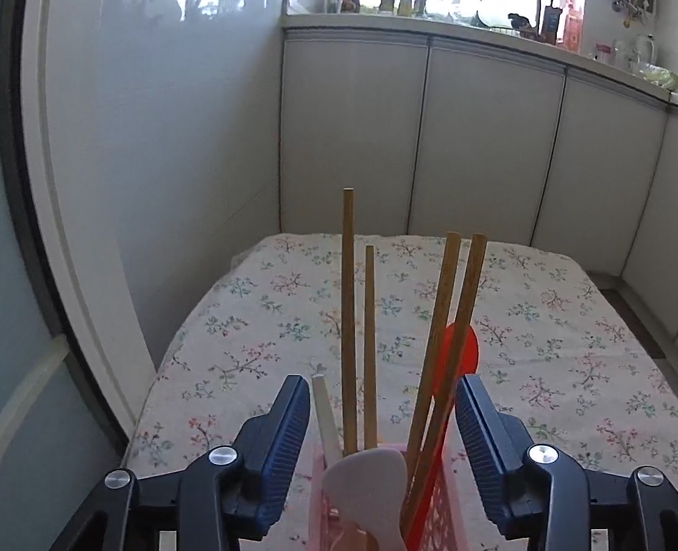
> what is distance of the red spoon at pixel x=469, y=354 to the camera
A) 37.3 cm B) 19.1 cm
B)
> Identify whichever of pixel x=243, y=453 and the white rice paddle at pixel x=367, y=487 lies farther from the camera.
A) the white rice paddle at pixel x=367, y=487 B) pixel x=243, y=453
A)
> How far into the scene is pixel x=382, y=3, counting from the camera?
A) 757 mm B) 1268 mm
B)
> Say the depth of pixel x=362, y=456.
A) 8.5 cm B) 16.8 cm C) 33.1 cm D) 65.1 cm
B)
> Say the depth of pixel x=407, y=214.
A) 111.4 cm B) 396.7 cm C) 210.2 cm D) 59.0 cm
A)
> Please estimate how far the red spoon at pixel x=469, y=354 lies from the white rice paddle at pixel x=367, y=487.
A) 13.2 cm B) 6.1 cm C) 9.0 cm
C)
